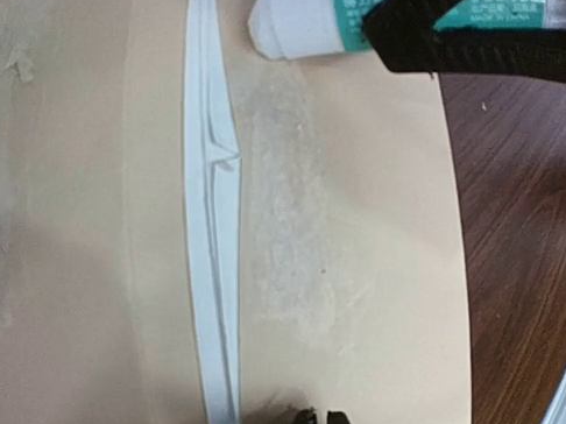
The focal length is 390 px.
(1) Find which of point column 12, row 54 and point column 507, row 105 lies farther from the camera.
Solution: point column 507, row 105
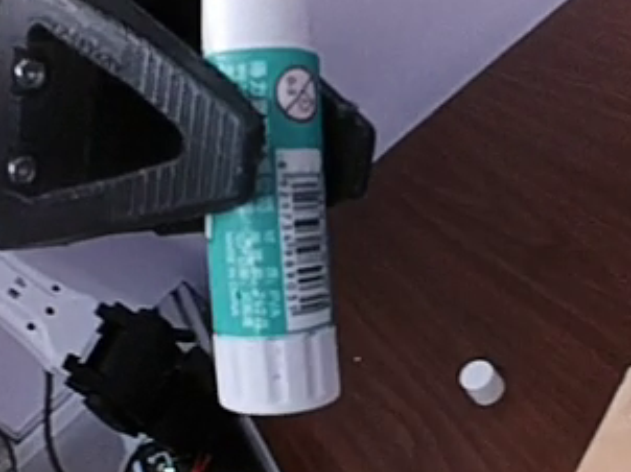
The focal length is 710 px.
(2) Find which of point column 433, row 337 and point column 272, row 103 lies farther from the camera.
Solution: point column 433, row 337
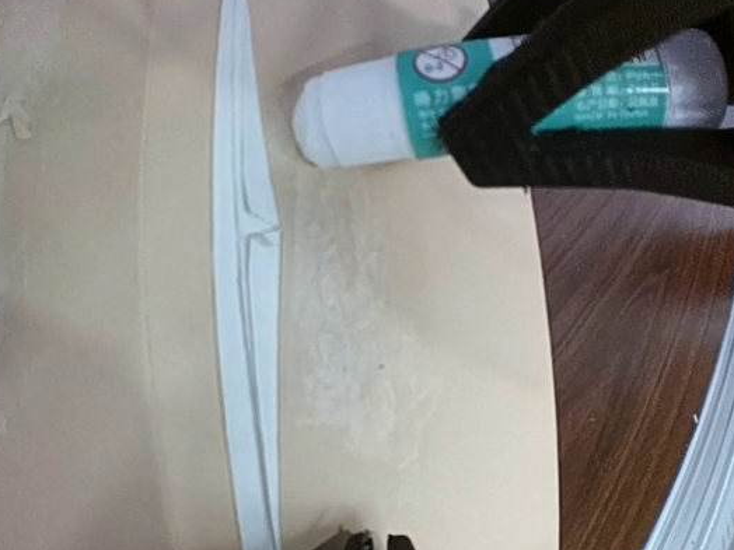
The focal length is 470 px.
(3) Find which of point column 486, row 4 and point column 255, row 198 lies farther from the camera.
Solution: point column 486, row 4
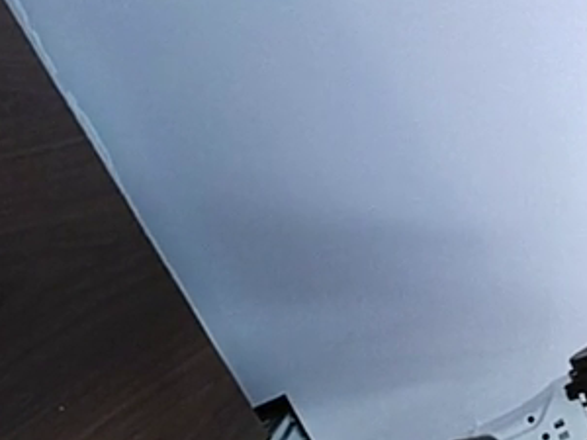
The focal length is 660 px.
(4) Find which of point column 175, row 212 and point column 26, row 124 lies farther from the camera.
Solution: point column 175, row 212
